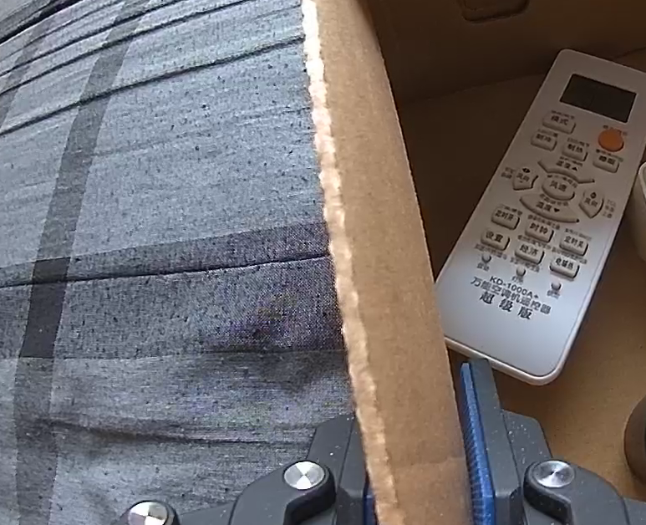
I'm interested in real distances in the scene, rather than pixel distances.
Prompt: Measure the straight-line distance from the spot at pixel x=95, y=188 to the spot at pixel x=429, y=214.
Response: About 17.9 cm apart.

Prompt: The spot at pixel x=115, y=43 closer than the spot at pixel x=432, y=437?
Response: nope

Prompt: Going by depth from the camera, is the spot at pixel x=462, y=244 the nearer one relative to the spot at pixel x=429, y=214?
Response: yep

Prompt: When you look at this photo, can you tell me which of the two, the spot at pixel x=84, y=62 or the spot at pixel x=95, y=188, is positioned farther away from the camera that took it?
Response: The spot at pixel x=84, y=62 is farther.

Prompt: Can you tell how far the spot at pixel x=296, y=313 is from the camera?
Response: I'd say 19.4 cm.

